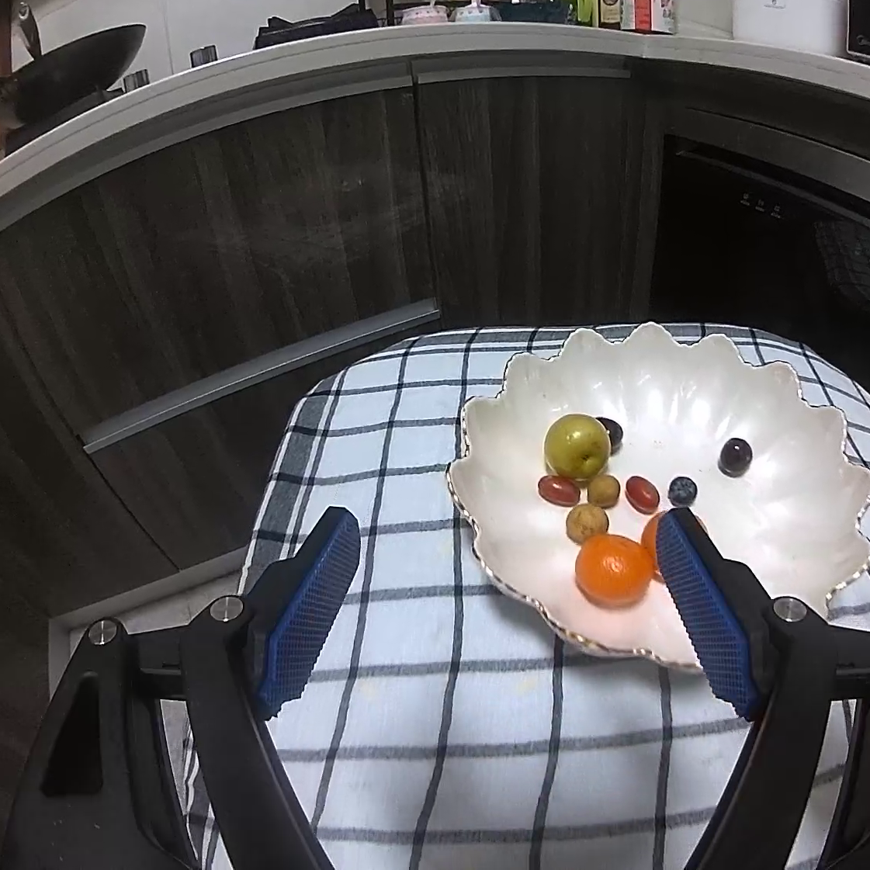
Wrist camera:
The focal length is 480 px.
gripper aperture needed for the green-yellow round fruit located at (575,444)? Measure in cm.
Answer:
around 4.7cm
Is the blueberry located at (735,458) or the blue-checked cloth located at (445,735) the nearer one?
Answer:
the blue-checked cloth
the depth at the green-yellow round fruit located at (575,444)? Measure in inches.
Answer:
around 12.8in
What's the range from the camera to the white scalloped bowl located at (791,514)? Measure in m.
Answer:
around 0.298m
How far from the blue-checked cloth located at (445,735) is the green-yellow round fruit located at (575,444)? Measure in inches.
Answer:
around 8.1in
